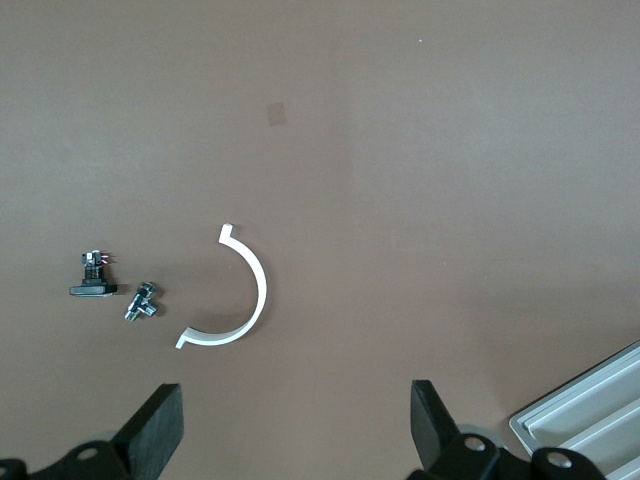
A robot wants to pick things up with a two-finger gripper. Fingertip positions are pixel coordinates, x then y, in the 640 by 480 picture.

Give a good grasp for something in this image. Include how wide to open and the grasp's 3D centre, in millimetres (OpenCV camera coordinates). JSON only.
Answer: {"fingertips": [[83, 246], [107, 301]], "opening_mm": 86, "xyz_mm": [-327, 43, 554]}

